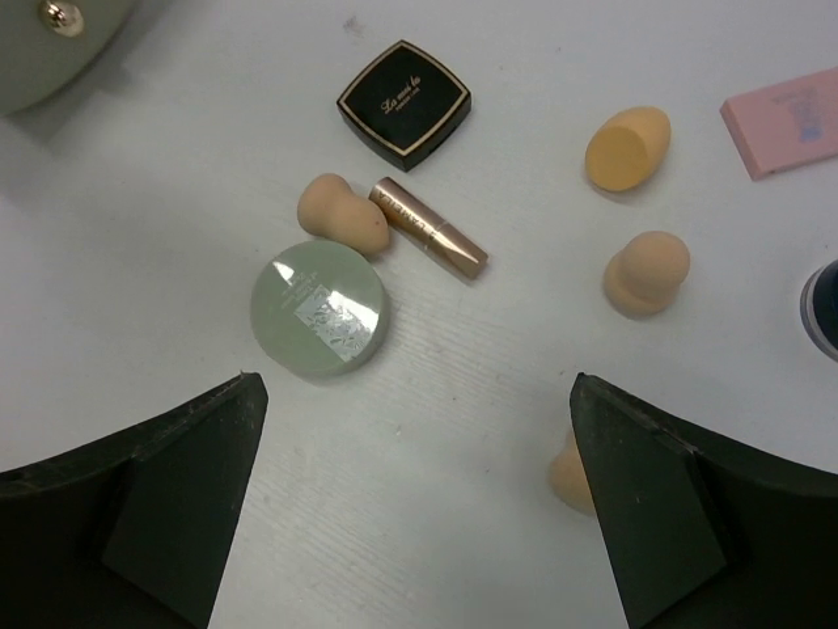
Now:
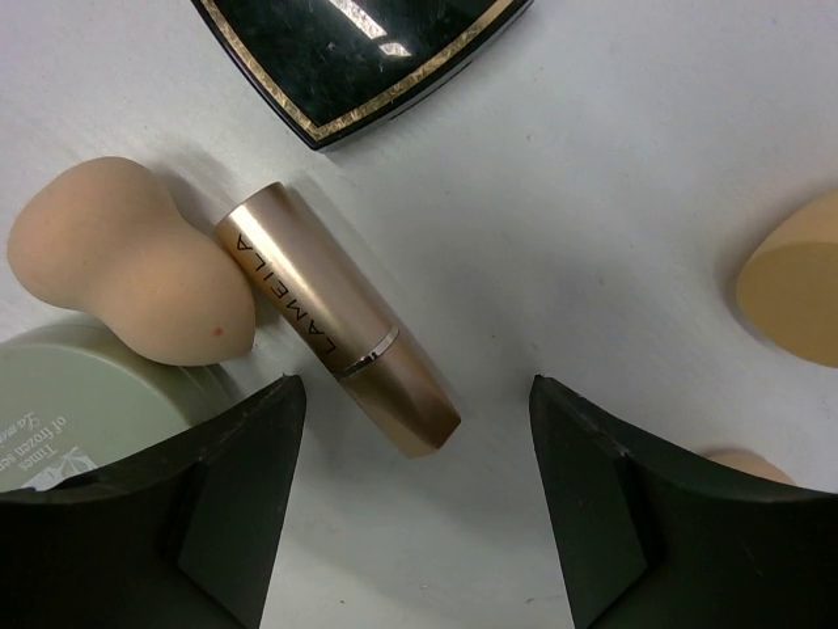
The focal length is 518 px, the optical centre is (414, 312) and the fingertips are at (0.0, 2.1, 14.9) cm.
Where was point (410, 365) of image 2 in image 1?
[450, 238]
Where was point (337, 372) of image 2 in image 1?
[423, 242]
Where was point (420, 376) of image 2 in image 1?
[456, 242]
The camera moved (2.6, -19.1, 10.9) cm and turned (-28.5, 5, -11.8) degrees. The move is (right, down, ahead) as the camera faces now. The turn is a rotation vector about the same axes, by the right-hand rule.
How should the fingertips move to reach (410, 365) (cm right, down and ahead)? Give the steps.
Same point in image 1: (450, 238)
Lens distortion: small
With the camera's turn undone = (450, 238) rotated by (28.5, -5, 11.8) degrees = (456, -63)
Disparity in y = -63 − 365 = -428 px
Pixels from centre = -63 − 312 = -375 px
Depth = (focal length × move down − pixels from centre × move ahead) ÷ disparity = (518 × (-19.1) − (-375) × 10.9) ÷ (-428) = (-9893.8 − (-4087.5)) ÷ (-428) = -5806.3 ÷ (-428) = 13.6 cm
Right of the camera = (x − centre x) × depth ÷ focal length = (410 − 414) × 13.6 ÷ 518 = -0.1 cm
Down from the camera = (y − centre y) × depth ÷ focal length = (365 − 312) × 13.6 ÷ 518 = 1.4 cm
Offset = (right, down, depth) − fingertips = (-0.1, 1.4, 13.6) − (0.0, 2.1, 14.9) = (-0.1, -0.7, -1.3) cm
Between the fingers? maybe
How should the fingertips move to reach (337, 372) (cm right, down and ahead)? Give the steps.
Same point in image 1: (423, 242)
Lens distortion: small
With the camera's turn undone = (423, 242) rotated by (28.5, -5, 11.8) degrees = (422, -66)
Disparity in y = -66 − 372 = -438 px
Pixels from centre = -66 − 312 = -378 px
Depth = (focal length × move down − pixels from centre × move ahead) ÷ disparity = (518 × (-19.1) − (-378) × 10.9) ÷ (-438) = (-9893.8 − (-4120.2)) ÷ (-438) = -5773.6 ÷ (-438) = 13.2 cm
Right of the camera = (x − centre x) × depth ÷ focal length = (337 − 414) × 13.2 ÷ 518 = -2.0 cm
Down from the camera = (y − centre y) × depth ÷ focal length = (372 − 312) × 13.2 ÷ 518 = 1.5 cm
Offset = (right, down, depth) − fingertips = (-2.0, 1.5, 13.2) − (0.0, 2.1, 14.9) = (-2.0, -0.6, -1.7) cm
Between the fingers? maybe
